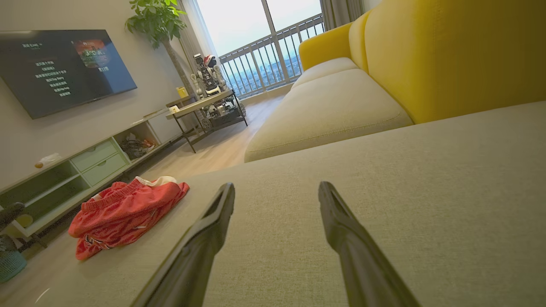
If you measured from the camera, would point column 104, row 257 or point column 64, row 88 be closer? Answer: point column 104, row 257
Depth-wise, how much farther is point column 41, row 97 than point column 472, row 88? Round it. Answer: ~137 centimetres
Camera distance of point column 297, row 209? Round it. Answer: ~31 centimetres
